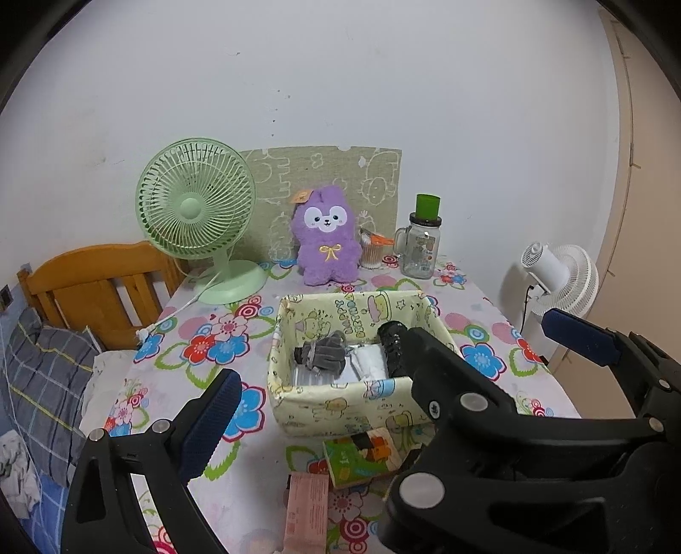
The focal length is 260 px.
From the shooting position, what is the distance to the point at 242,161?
13.99 inches

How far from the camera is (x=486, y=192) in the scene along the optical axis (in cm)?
63.3

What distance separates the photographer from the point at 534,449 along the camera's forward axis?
0.036 metres

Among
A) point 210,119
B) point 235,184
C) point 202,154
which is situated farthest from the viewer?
point 210,119

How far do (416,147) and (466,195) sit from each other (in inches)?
7.86

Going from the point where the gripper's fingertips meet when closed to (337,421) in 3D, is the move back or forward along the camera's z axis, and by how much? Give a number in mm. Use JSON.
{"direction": "forward", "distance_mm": 116}

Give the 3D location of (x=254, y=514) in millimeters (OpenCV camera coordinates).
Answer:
(-90, 219, 186)

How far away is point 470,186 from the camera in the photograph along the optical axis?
0.619 metres

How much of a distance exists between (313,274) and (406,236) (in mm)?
223

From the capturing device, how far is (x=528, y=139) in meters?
0.540

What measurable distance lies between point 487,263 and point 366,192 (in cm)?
47.0

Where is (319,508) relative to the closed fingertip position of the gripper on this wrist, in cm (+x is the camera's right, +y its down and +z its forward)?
(-2.4, 16.9, 6.3)

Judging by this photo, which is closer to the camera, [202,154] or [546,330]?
[546,330]

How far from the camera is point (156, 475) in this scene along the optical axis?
0.044m

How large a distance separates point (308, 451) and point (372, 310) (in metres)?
0.202

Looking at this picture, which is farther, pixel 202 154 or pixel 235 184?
pixel 235 184

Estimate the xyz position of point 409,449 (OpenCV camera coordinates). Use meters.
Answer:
(0.076, 0.173, 0.258)

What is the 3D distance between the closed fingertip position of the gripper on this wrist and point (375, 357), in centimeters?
21.3

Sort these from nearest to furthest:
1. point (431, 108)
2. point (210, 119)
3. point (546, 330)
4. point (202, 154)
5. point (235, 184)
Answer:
point (546, 330)
point (202, 154)
point (235, 184)
point (210, 119)
point (431, 108)

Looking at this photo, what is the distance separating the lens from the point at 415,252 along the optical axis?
555mm

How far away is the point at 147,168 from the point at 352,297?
387 mm

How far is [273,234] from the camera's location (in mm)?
625

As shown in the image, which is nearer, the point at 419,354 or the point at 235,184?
the point at 419,354

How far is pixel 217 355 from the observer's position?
375 mm

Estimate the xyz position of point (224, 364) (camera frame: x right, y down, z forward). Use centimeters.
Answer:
(-18.2, 10.1, 36.2)

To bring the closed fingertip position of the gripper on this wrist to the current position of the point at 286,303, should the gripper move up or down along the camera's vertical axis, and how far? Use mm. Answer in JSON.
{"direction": "up", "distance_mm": 28}

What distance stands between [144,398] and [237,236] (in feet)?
1.041
